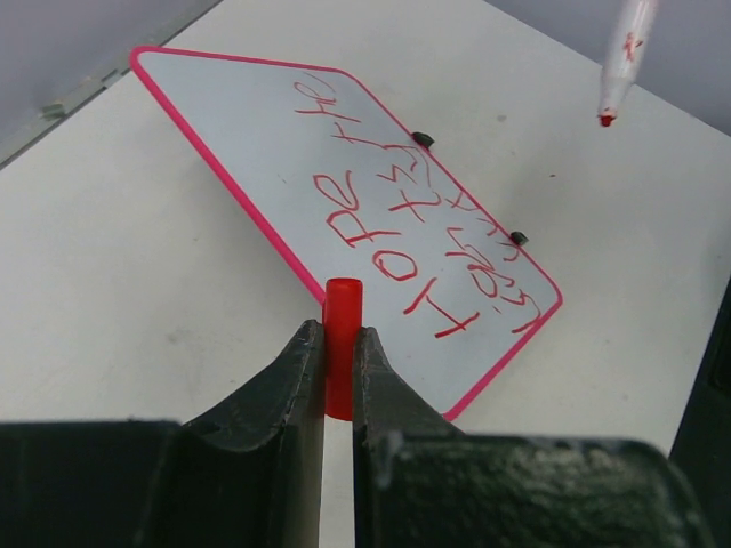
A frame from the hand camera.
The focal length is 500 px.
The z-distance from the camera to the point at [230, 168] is 330 millimetres.
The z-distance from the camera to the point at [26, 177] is 496 millimetres.
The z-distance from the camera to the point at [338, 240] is 343 millimetres.
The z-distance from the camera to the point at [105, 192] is 501 millimetres.
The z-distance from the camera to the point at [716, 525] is 440 millimetres.
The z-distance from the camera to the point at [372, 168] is 443 millimetres.
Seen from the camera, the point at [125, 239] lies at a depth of 482 millimetres.
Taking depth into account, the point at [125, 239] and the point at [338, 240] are 259 millimetres apart.
